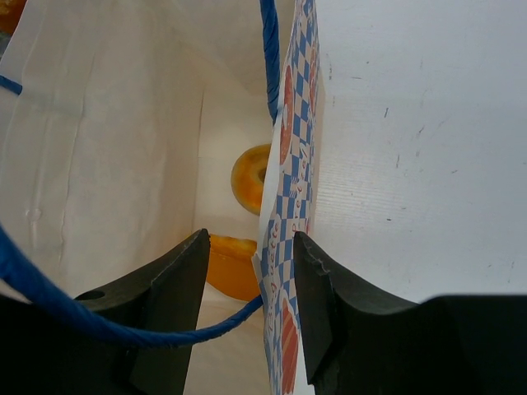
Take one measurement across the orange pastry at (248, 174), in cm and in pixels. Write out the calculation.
Physical size ≈ 6.8 cm
Edges: (243, 207), (253, 148)
Size in the image = √((253 − 243)² + (207 − 148)²) = 60 px
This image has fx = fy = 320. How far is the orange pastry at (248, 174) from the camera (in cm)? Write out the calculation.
Distance from the camera = focal length × physical size / size in the image = 320 × 6.8 / 60 = 36.3 cm
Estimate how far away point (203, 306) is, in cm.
39.4
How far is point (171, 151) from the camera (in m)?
0.318
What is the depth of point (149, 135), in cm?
26.7
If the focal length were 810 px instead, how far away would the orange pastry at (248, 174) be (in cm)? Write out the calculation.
Distance from the camera = focal length × physical size / size in the image = 810 × 6.8 / 60 = 91.8 cm
